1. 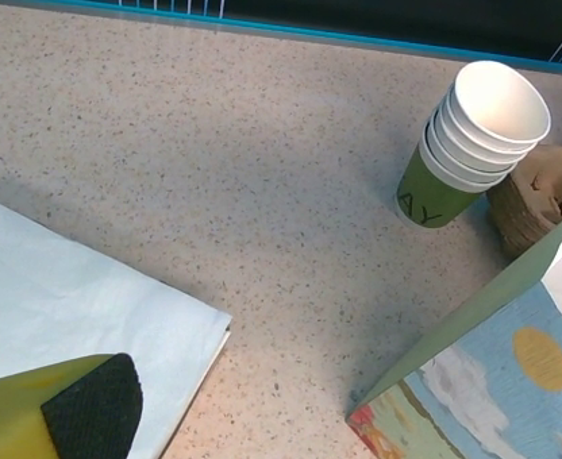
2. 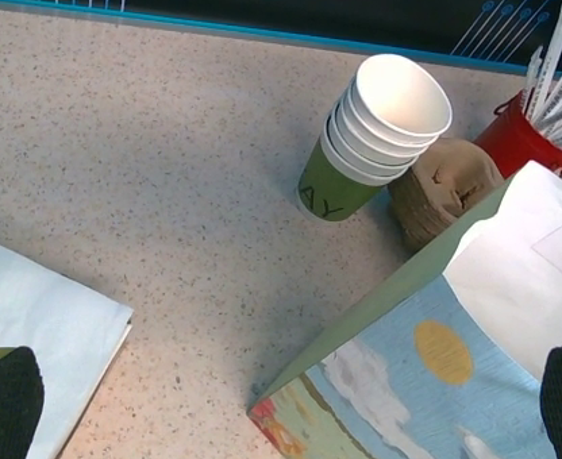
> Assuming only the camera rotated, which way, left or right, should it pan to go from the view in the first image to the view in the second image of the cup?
right
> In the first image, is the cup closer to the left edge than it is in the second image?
no
